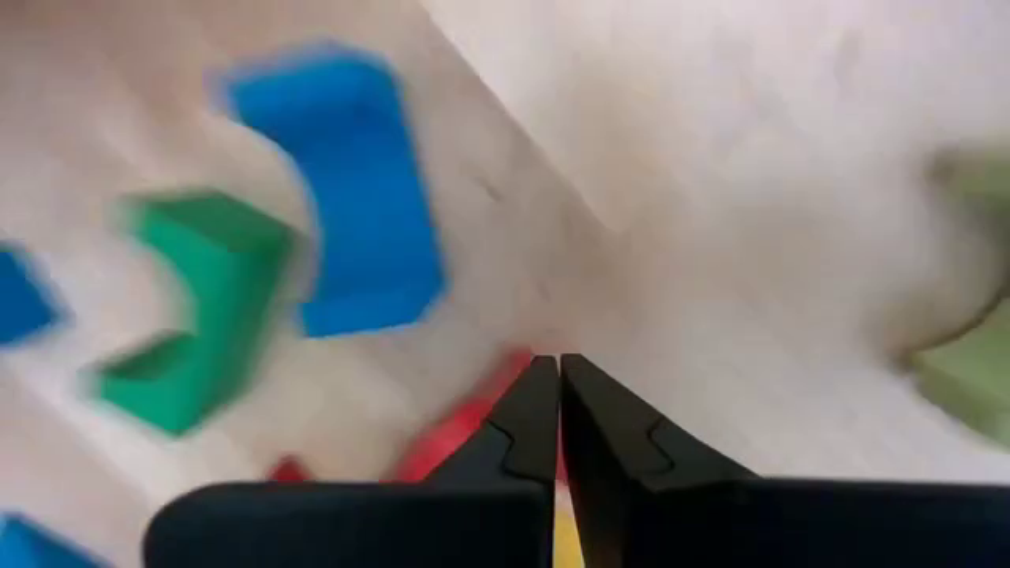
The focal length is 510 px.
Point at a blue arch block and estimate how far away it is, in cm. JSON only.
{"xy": [317, 101], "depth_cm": 11.0}
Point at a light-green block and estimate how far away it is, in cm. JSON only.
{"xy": [226, 245], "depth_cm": 12.7}
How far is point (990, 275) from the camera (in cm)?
12.4
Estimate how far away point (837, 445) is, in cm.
14.2
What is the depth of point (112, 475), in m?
0.187
